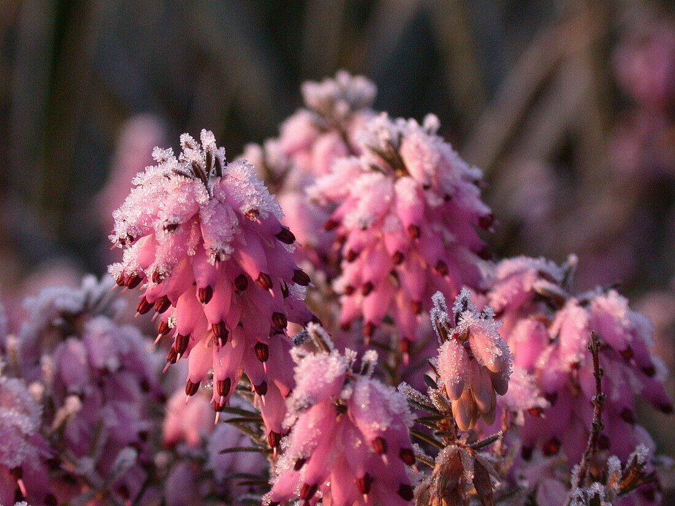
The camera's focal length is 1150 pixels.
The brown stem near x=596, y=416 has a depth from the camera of 0.125 m.
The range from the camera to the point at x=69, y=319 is 0.162 m.
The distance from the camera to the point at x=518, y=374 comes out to 0.143 m.
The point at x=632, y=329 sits 0.145 m from the camera.
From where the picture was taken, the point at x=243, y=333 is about 0.122 m away.
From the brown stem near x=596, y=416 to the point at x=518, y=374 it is 0.020 m.
